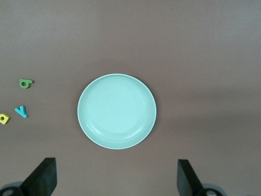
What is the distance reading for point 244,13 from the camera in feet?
1.60

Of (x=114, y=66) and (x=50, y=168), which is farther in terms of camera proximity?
(x=114, y=66)

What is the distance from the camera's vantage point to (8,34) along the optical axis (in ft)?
1.64

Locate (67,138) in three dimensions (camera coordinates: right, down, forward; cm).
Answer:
(-17.1, 10.9, 56.4)

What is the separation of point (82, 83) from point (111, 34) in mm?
143

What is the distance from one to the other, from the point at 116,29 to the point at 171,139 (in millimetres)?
322

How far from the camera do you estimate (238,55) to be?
1.683 ft

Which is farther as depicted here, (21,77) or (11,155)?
(11,155)

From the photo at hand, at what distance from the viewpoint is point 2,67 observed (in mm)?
520

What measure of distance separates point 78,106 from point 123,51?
175 millimetres

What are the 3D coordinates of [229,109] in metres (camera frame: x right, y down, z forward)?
(0.264, 0.032, 0.546)

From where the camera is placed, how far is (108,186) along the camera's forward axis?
599 millimetres

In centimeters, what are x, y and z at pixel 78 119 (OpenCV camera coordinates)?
(-12.9, 5.3, 52.2)

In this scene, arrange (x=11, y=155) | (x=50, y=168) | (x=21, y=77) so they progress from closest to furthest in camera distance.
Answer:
(x=50, y=168) < (x=21, y=77) < (x=11, y=155)

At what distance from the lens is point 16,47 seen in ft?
1.67

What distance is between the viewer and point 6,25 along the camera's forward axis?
1.628ft

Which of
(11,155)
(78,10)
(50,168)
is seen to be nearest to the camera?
(50,168)

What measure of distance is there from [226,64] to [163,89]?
17.4cm

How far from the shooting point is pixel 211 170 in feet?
1.92

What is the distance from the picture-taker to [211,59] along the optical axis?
51.5cm

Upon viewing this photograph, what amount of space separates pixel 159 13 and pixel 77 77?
10.22 inches

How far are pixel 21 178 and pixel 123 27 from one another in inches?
19.87

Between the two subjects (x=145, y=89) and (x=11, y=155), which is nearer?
(x=145, y=89)
